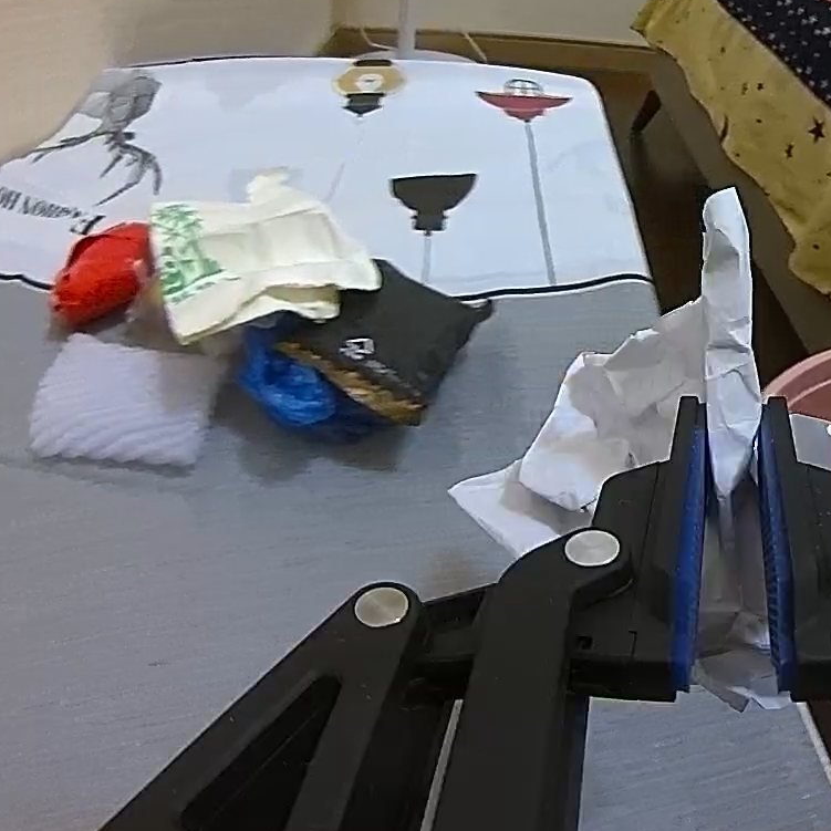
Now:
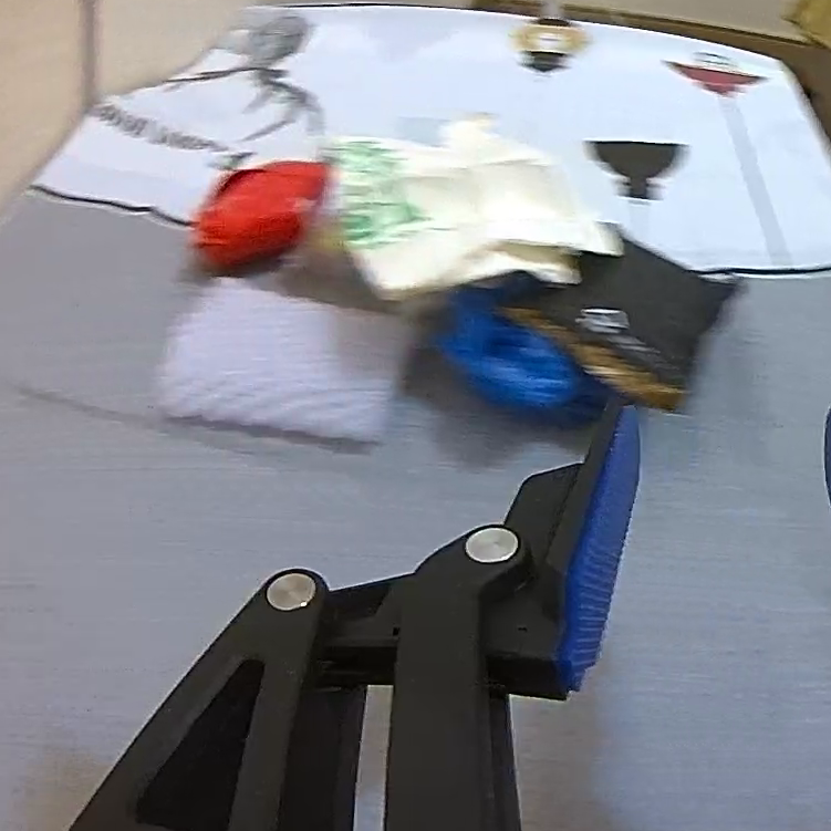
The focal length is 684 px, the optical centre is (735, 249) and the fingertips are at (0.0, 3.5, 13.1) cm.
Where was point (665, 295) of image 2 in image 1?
[430, 321]
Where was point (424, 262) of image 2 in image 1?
[212, 311]
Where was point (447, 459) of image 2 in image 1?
[249, 476]
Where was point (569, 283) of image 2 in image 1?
[330, 318]
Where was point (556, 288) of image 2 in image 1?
[320, 323]
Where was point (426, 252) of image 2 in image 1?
[215, 301]
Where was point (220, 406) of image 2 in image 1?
[76, 445]
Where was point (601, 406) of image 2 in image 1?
[368, 422]
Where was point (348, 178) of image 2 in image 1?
[162, 241]
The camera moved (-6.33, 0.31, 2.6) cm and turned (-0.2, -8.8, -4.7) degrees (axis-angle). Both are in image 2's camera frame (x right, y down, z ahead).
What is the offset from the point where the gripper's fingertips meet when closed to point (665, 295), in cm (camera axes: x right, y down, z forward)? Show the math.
Match in image 1: (430, 321)
Lens distortion: too large to triangulate
Estimated depth: about 24.3 cm
Right of the camera = (x - centre x) * depth / focal length = (665 - 735) * 24.3 / 684 = -2.5 cm
Down from the camera = (y - centre y) * depth / focal length = (295 - 249) * 24.3 / 684 = 1.6 cm
From the fingertips = (right, down, depth) - fingertips = (-2.5, 1.6, 24.3) - (0.0, 3.5, 13.1) = (-2.5, -1.9, 11.2) cm
Between the fingers? no
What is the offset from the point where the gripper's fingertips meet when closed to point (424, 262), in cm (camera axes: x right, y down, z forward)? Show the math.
Match in image 1: (212, 311)
Lens distortion: too large to triangulate
Estimated depth: about 19.3 cm
Right of the camera: about -9.5 cm
Down from the camera: about 0.4 cm
From the fingertips = (right, down, depth) - fingertips = (-9.5, 0.4, 19.3) - (0.0, 3.5, 13.1) = (-9.5, -3.1, 6.2) cm
Between the fingers? no
